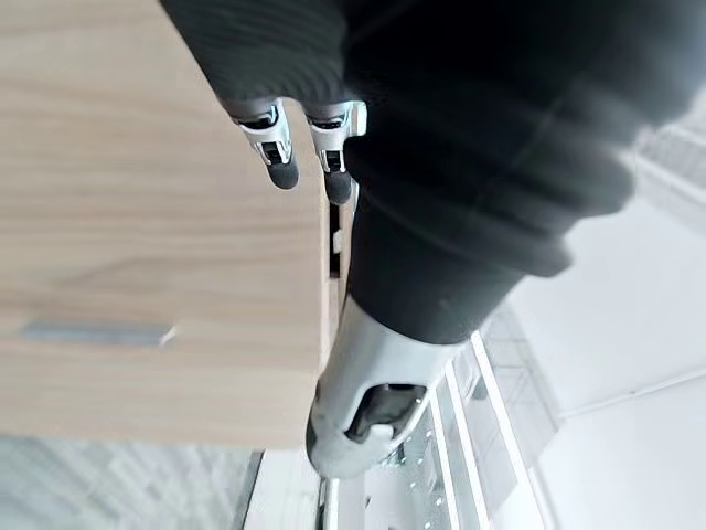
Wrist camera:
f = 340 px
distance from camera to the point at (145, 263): 0.376 m
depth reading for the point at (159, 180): 0.312 m
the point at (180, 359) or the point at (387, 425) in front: The point at (387, 425)
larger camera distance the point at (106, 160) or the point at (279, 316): The point at (279, 316)
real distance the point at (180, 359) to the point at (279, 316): 0.172 m
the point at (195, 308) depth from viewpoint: 0.417 m
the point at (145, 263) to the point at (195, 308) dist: 0.075 m
